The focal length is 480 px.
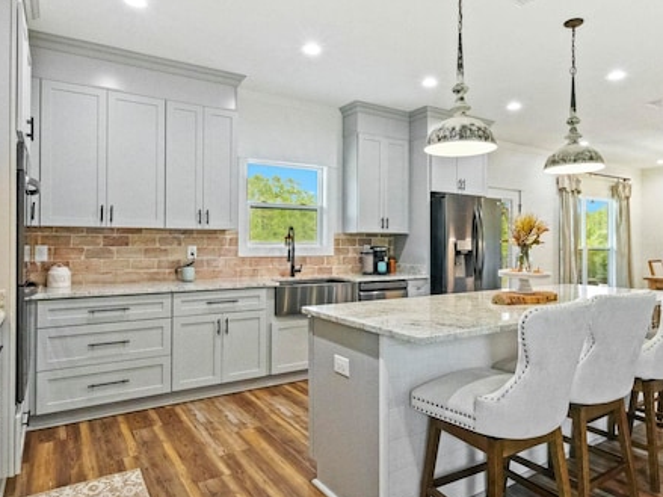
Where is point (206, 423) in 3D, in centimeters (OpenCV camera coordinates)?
(-86, 122, 339)

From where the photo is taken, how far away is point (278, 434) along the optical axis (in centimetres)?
317

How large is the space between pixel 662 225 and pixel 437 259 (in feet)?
19.9

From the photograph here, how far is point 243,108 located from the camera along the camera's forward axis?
4.78 m

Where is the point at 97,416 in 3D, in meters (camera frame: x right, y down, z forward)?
(-1.67, 1.20, 3.57)

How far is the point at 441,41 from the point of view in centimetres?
354

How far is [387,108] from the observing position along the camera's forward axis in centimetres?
524

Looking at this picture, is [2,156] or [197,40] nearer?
[2,156]

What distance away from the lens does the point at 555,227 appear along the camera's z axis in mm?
7398

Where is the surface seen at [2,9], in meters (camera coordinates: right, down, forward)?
(-1.60, -1.16, 2.51)

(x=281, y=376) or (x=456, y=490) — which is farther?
(x=281, y=376)

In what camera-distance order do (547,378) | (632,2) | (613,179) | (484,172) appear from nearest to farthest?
1. (547,378)
2. (632,2)
3. (484,172)
4. (613,179)

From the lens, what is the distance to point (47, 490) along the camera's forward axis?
8.21 feet

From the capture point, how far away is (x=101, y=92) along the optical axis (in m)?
3.86

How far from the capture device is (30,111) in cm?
354

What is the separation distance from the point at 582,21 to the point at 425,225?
2.52 metres

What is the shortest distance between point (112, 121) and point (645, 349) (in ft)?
12.8

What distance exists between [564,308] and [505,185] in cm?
563

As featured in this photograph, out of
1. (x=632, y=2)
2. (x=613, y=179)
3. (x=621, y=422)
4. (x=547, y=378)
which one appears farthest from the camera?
(x=613, y=179)

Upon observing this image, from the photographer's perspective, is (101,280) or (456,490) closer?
(456,490)

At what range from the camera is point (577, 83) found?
435cm

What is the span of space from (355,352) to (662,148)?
7109mm

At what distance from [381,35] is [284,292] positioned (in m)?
2.19
